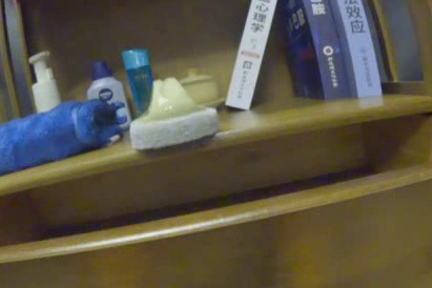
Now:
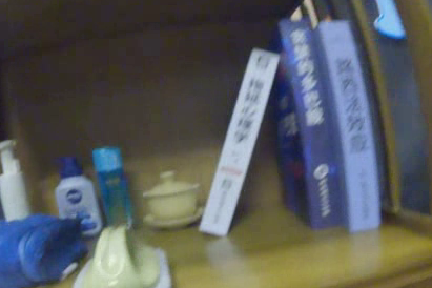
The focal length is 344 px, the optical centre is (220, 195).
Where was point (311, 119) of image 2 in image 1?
[316, 10]
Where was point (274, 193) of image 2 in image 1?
[286, 85]
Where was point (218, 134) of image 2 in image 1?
[233, 34]
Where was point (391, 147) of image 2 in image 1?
[383, 32]
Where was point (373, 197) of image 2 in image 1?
[374, 69]
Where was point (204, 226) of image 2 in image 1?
[229, 101]
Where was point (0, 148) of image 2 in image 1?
[33, 60]
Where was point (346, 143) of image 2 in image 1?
[347, 26]
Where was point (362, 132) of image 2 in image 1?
[359, 19]
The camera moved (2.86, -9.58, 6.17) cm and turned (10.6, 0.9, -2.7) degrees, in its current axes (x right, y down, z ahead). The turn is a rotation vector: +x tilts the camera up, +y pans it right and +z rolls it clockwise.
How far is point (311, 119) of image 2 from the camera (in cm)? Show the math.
Same point in image 1: (316, 10)
Lens distortion: too large to triangulate
Depth ≈ 34.5 cm
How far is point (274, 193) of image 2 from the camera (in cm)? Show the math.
Same point in image 1: (286, 85)
Lens distortion: too large to triangulate
Depth ≈ 55.4 cm
